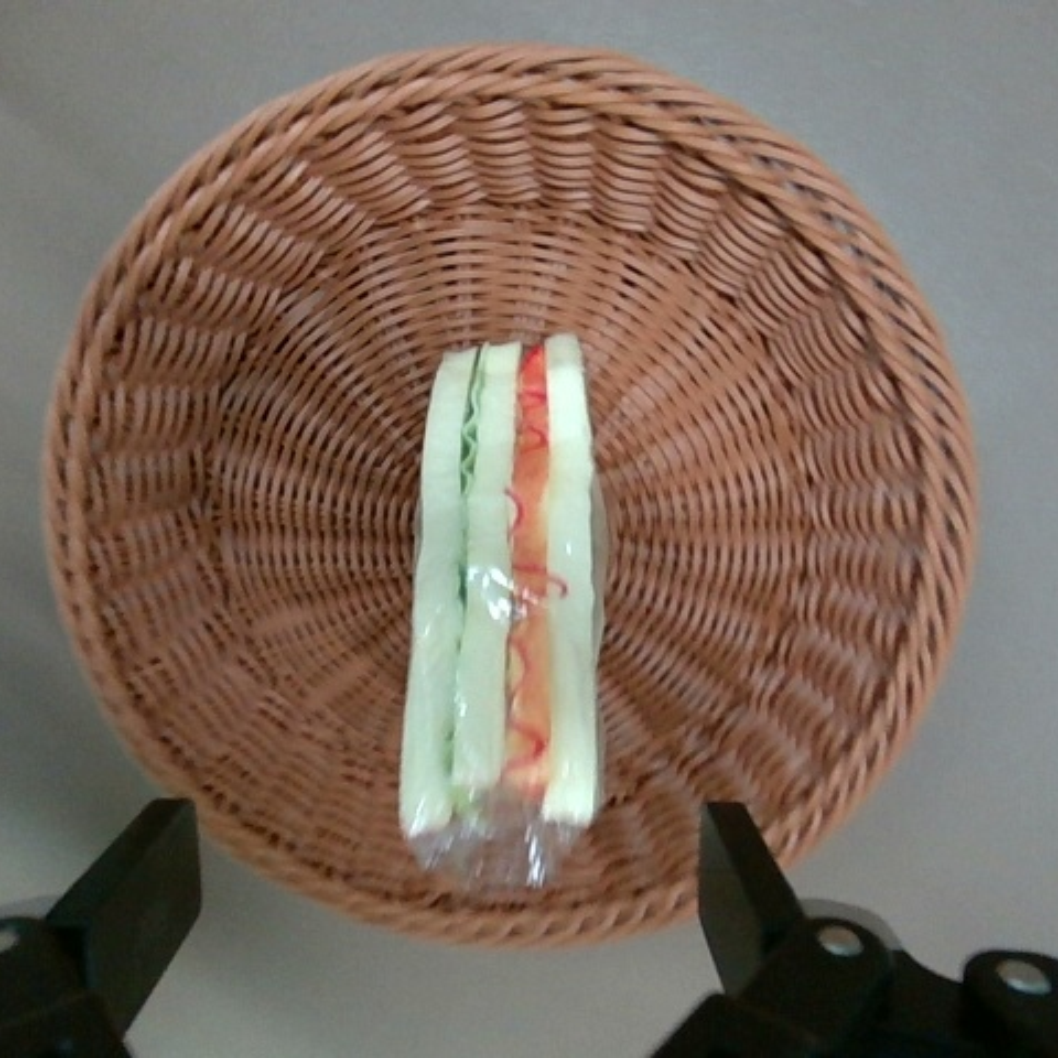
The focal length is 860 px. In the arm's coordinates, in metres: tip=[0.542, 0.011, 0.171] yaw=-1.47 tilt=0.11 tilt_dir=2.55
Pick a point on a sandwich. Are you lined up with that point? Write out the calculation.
Sandwich: at (503, 596)
Spot straight below the gripper: (485, 693)
Error right in the picture ≈ 0.003 m
Error up in the picture ≈ 0.020 m
Picture right, in the arm's axes = (cos(yaw), sin(yaw)) = (cos(-1.47), sin(-1.47)) = (0.101, -0.995)
Picture up, in the arm's axes = (-sin(yaw), cos(yaw)) = (0.995, 0.101)
Move = error right × picture right + error up × picture up = 0.003 × (0.101, -0.995) + 0.020 × (0.995, 0.101) = (0.020, -0.001) m
Goal = tip + move = (0.542, 0.011) + (0.020, -0.001) = (0.562, 0.010) m
Length of the move = √(0.020² + (-0.001)²) = 0.02002 m
Lined up (within 0.02 m)? 0.02002 ≥ 0.02, so no
